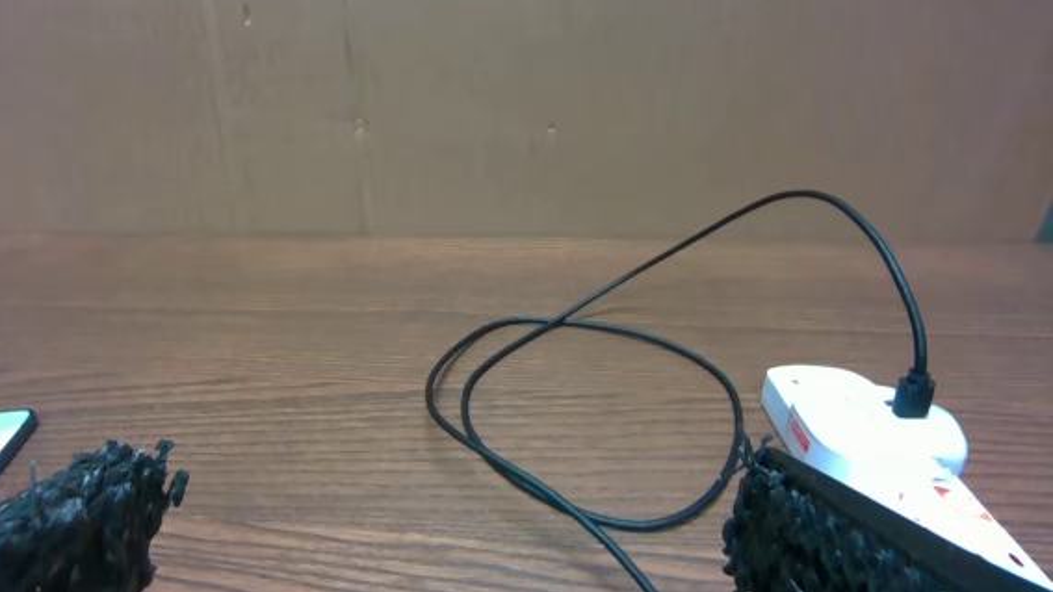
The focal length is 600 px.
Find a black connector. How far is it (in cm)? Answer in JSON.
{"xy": [914, 388], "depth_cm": 29.9}
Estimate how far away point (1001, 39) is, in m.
0.496
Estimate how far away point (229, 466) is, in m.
0.347
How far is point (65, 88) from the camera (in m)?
0.598
